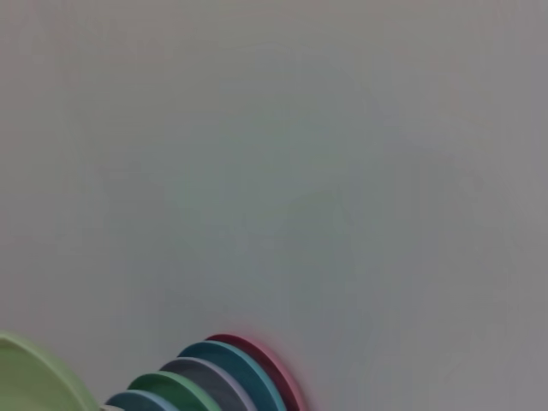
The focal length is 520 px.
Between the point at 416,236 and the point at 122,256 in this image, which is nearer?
the point at 416,236

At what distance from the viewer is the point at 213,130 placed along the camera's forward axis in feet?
1.914

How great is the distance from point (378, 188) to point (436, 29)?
14.6 centimetres

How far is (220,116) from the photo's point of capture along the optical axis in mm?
573

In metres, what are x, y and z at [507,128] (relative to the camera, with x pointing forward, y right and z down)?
(0.417, 0.181, -0.062)

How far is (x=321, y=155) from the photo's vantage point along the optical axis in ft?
1.684

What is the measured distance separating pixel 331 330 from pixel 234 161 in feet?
0.698

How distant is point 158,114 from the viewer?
2.050 feet

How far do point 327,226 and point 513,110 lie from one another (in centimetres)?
20.2

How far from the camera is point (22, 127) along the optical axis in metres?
0.787

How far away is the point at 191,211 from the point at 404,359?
0.297 metres

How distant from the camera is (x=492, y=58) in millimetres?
410

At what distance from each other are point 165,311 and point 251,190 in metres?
0.238

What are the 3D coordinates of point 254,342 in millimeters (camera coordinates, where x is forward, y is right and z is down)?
(611, -30, 159)

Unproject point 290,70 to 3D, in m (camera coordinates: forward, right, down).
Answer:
(0.511, 0.011, -0.134)

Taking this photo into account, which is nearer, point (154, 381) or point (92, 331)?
point (154, 381)

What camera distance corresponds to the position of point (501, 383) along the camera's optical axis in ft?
1.498

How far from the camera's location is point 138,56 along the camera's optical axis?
0.621 meters

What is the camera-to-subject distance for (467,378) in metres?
0.473

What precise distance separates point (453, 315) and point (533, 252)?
90 millimetres

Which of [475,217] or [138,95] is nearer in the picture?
[475,217]
